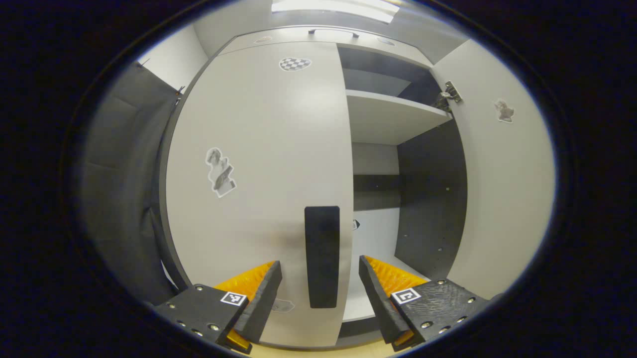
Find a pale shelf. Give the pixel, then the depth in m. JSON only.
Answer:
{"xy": [393, 117], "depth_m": 0.277}

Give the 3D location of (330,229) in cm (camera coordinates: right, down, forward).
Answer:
(1.0, 4.7, 12.9)

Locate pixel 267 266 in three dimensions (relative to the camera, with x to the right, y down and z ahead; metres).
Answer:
(-0.049, 0.095, 0.131)

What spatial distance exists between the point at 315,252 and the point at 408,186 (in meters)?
0.407

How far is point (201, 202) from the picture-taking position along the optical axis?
0.528 feet

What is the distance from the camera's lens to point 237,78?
0.578ft

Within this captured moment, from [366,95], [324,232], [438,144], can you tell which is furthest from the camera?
[438,144]

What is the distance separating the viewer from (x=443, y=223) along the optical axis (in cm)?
26.9

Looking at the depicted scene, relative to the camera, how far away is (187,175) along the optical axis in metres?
0.162

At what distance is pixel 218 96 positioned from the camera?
172mm

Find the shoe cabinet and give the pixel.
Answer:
(308, 37)

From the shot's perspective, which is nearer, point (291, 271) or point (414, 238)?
point (291, 271)

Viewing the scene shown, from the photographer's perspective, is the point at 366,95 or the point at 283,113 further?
the point at 366,95

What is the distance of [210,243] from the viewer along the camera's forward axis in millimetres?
158

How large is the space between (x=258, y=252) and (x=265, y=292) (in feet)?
0.258

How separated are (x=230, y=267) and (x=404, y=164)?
50.9cm

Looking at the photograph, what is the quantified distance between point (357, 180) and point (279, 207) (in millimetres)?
317

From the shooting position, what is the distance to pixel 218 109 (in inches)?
6.71

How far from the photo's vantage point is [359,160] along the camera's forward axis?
1.476 ft
